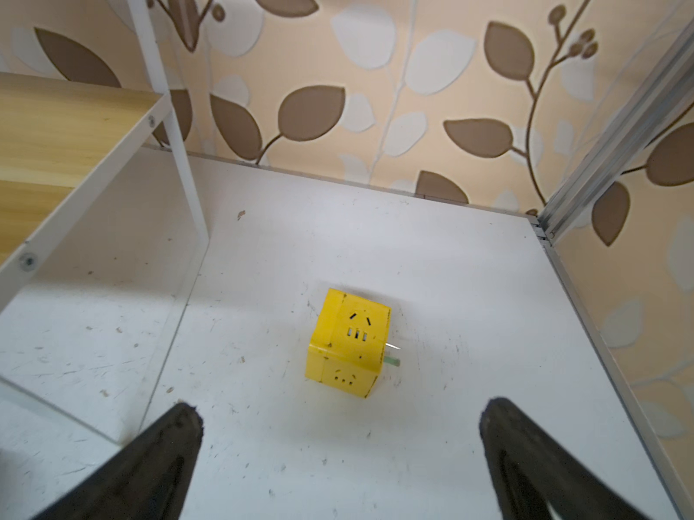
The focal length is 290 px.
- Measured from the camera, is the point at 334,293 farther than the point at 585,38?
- No
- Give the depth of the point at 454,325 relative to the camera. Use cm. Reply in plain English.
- It's 32.8 cm away.
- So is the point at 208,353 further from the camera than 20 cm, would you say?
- Yes
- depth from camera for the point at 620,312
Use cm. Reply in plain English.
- About 38.4 cm from the camera.
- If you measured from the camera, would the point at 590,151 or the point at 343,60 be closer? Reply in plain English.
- The point at 343,60 is closer.
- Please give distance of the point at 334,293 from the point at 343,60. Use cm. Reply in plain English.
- Straight line: 29.1 cm.
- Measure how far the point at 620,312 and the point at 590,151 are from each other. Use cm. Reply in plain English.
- They're about 21.4 cm apart.
